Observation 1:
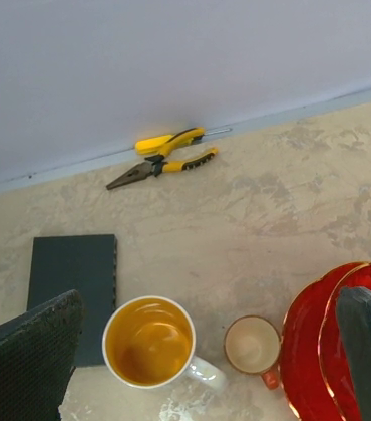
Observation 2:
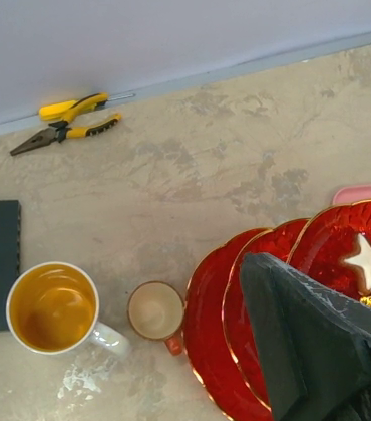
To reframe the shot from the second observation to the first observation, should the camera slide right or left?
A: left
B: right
A: left
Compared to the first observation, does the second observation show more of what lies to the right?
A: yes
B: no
A: yes
